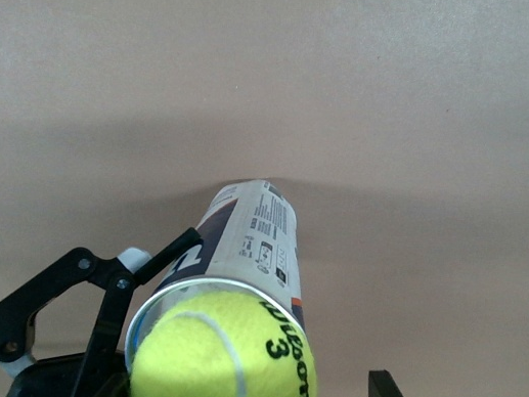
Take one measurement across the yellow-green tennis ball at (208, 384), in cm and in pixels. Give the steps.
True size ≈ 6.5 cm
Opposite edges: (131, 384), (315, 384)
Apparent size = 315 - 131 = 184 px
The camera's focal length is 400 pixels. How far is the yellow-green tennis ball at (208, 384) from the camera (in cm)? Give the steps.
Depth = focal length × true size / apparent size = 400 × 6.5 / 184 = 14.1 cm
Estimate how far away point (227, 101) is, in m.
0.320
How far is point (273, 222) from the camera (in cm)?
24.1
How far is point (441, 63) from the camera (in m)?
0.307
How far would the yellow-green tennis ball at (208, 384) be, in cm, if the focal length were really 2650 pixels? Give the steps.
Depth = focal length × true size / apparent size = 2650 × 6.5 / 184 = 93.6 cm
